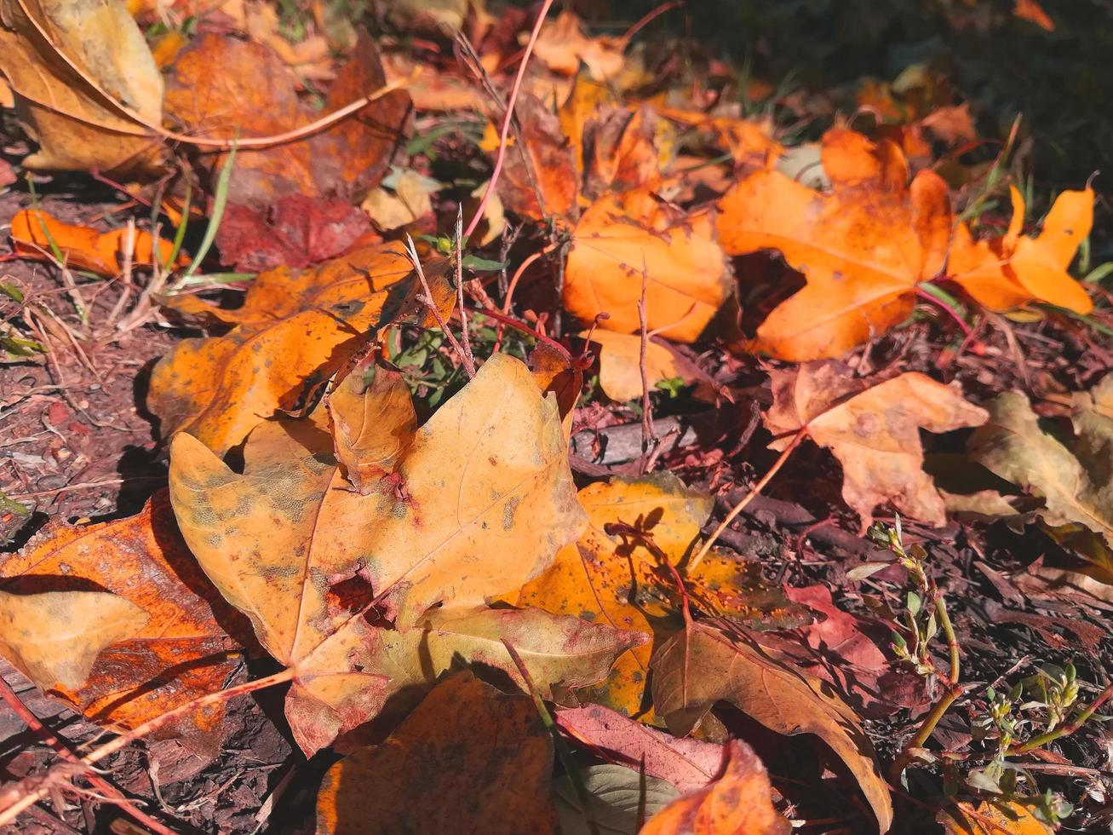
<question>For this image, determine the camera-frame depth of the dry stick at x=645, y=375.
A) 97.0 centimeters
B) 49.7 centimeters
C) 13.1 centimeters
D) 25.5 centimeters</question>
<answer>D)</answer>
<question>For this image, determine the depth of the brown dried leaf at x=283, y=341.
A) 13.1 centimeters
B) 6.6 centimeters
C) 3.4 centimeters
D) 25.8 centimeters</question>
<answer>D)</answer>
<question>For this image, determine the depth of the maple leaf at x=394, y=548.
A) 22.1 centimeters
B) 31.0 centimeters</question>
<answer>A)</answer>
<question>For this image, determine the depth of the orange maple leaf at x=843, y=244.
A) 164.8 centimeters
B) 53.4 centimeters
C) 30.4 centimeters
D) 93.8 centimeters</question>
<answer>C)</answer>
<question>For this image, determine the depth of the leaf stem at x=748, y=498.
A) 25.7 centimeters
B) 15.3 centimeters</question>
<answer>A)</answer>
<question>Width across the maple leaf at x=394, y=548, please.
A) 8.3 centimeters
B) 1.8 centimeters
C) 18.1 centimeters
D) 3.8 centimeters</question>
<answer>A)</answer>
